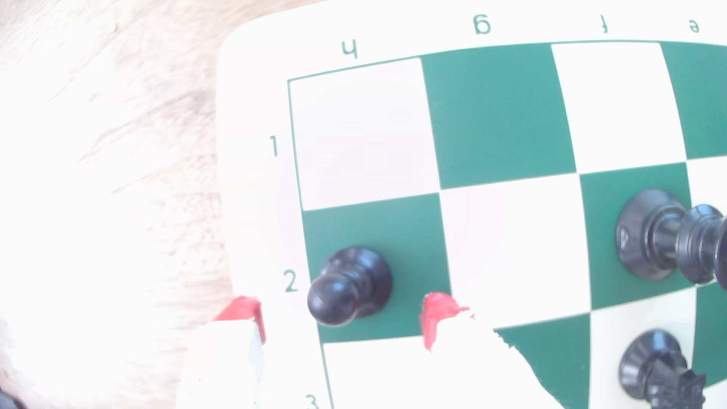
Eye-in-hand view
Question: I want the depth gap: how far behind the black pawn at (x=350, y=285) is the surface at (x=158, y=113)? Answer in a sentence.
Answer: In this image, the surface at (x=158, y=113) is behind the black pawn at (x=350, y=285) by roughly 3.7 cm.

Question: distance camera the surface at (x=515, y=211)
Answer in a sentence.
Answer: The estimated depth of the surface at (x=515, y=211) from the camera is 11.7 cm.

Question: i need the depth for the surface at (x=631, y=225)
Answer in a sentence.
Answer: The camera is separated from the surface at (x=631, y=225) by 10.5 cm.

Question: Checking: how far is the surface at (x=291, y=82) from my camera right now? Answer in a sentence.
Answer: Along the camera's viewing axis, the surface at (x=291, y=82) is 12.7 cm out.

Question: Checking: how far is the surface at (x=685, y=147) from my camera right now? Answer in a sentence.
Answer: From the viewpoint of this photo, the surface at (x=685, y=147) is 10.7 cm away.

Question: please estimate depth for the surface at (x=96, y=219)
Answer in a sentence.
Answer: The estimated depth of the surface at (x=96, y=219) from the camera is 14.0 cm.

